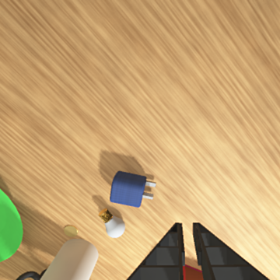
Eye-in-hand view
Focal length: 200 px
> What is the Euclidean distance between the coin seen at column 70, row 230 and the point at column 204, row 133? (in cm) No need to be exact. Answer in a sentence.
Measured in 3D, the distance from the coin seen at column 70, row 230 to the point at column 204, row 133 is 29 cm.
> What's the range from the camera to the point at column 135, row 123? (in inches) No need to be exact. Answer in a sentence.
Looking through the camera, the point at column 135, row 123 is about 12 in away.
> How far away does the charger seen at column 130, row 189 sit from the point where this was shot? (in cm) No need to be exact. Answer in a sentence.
The distance from the camera to the charger seen at column 130, row 189 is 30 cm.
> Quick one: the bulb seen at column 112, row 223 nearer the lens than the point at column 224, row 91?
No
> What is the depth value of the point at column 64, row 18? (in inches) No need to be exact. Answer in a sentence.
The point at column 64, row 18 lies at roughly 11 in from the camera.
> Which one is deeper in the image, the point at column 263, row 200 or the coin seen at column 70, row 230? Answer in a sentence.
Comparing how far the coin seen at column 70, row 230 and the point at column 263, row 200 are from the camera, the farther is the coin seen at column 70, row 230.
